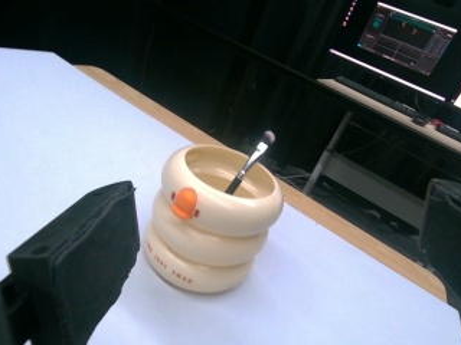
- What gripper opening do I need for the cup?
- Roughly 9.5 centimetres.
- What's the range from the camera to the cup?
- Roughly 22.2 centimetres.
